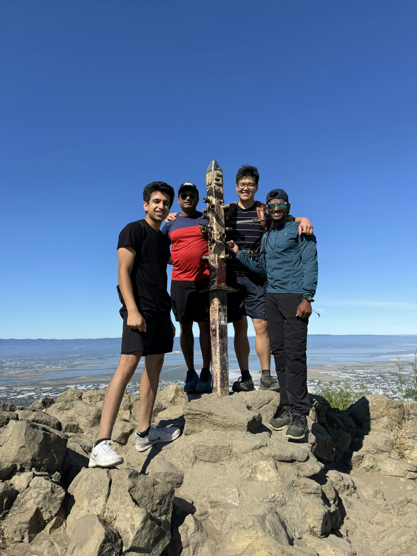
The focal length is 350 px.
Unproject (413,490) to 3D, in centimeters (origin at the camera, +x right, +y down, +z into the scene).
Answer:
(314, 325, 533)

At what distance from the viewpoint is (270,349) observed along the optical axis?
18.3 ft

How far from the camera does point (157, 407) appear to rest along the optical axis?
241 inches

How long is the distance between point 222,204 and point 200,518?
13.9ft

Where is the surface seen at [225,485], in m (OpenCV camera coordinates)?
(0.19, 2.25, 3.77)

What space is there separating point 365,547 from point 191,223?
487cm

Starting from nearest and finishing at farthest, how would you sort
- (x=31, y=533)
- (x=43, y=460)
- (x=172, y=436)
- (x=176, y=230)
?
(x=31, y=533)
(x=43, y=460)
(x=172, y=436)
(x=176, y=230)

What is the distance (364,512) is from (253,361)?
66.5 metres

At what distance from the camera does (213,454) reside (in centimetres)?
407

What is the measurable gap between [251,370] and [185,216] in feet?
114

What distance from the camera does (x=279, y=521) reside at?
3.29 metres

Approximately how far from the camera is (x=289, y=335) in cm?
468

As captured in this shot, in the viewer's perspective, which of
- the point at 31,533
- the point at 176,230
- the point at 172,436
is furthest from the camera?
the point at 176,230

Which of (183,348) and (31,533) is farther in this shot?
(183,348)

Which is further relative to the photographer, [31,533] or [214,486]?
[214,486]

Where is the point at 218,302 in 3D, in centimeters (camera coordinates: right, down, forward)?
(16, 37, 531)

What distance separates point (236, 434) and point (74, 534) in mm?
2078

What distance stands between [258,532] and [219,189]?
4567 millimetres

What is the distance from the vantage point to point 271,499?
367 cm

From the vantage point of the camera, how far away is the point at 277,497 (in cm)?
370

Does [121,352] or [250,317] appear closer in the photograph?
[121,352]

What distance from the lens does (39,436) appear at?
3434 mm

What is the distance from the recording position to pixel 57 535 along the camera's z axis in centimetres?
292
